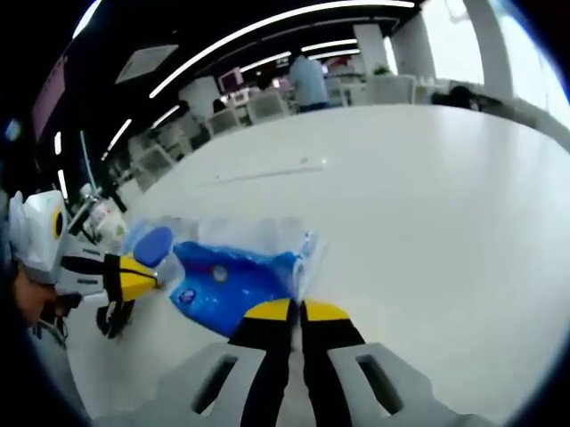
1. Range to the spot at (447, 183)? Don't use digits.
eighteen centimetres
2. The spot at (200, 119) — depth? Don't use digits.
two hundred seventy-eight centimetres
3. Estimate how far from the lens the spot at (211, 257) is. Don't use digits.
fifteen centimetres
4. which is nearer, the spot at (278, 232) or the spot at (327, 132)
the spot at (278, 232)
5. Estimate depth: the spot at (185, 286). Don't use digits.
sixteen centimetres
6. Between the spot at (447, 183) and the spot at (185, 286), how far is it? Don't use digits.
thirty-three centimetres
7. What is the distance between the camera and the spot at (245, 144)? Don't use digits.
fifty-seven centimetres
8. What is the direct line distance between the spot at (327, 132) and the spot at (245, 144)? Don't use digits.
twenty-eight centimetres
